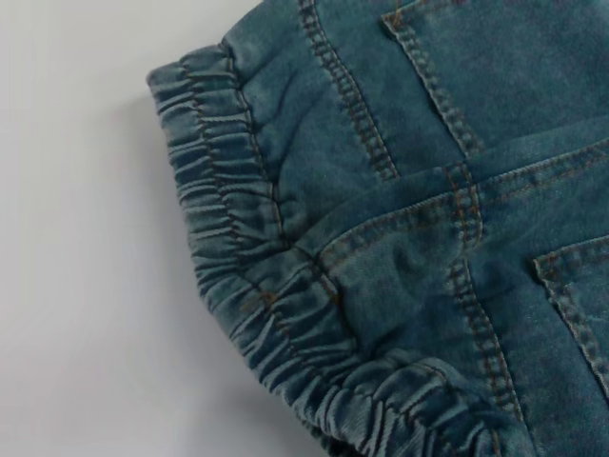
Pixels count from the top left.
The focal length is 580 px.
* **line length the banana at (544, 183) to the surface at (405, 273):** Not in the image
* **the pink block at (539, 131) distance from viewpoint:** Not in view
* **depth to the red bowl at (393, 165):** Not in view
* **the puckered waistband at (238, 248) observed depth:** 259 millimeters
